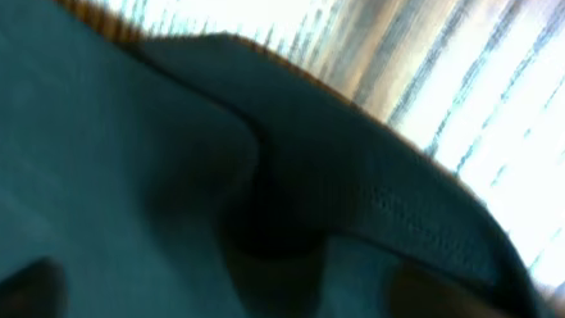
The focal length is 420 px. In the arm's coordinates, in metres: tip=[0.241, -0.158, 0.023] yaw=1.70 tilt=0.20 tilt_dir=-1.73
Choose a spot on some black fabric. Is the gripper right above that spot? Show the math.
Black fabric: pixel (231, 207)
Spot straight below the gripper: (240, 218)
Offset right in the picture ≈ -0.003 m
Offset up in the picture ≈ 0.003 m
Picture right, in the arm's axes = (cos(yaw), sin(yaw)) = (cos(1.70), sin(1.70)) = (-0.129, 0.992)
Picture up, in the arm's axes = (-sin(yaw), cos(yaw)) = (-0.992, -0.129)
Move = offset right × picture right + offset up × picture up = -0.003 × (-0.129, 0.992) + 0.003 × (-0.992, -0.129) = (-0.003, -0.003) m
New position = tip + move = (0.241, -0.158) + (-0.003, -0.003) = (0.238, -0.161) m
Distance to move = √((-0.003)² + (-0.003)²) = 0.004 m
Lined up (within 0.02 m)? 0.004 < 0.02, so yes
